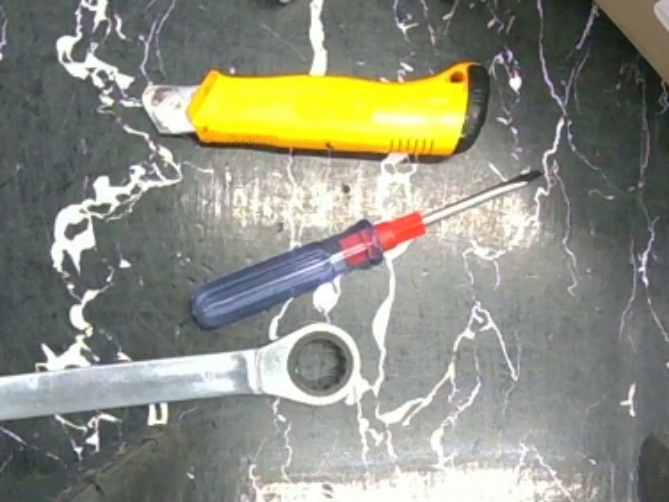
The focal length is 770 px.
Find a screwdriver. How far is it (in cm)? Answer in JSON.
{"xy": [299, 269], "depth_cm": 31.5}
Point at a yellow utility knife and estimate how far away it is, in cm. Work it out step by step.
Position in the image: (290, 113)
Edges: (152, 120), (487, 108)
Apparent size = √((487 − 152)² + (120 − 108)²) = 335 px
Real size ≈ 14.0 cm
Depth = focal length × real size / apparent size = 770 × 14.0 / 335 = 32.2 cm
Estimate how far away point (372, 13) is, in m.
0.338
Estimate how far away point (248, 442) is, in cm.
33.5
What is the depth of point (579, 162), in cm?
36.9
